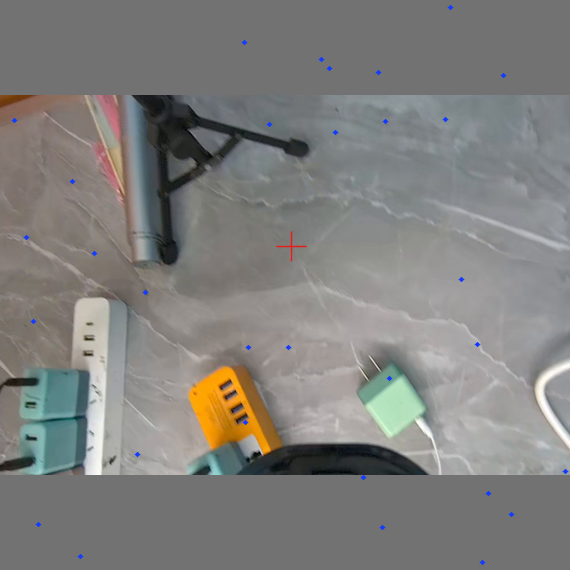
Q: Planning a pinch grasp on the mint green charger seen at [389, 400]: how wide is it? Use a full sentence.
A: The true width of the mint green charger seen at [389, 400] is 4.1 centimeters.
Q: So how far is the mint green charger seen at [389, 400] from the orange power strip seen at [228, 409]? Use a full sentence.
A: As the crow flies, the mint green charger seen at [389, 400] to the orange power strip seen at [228, 409] is 14.1 centimeters.
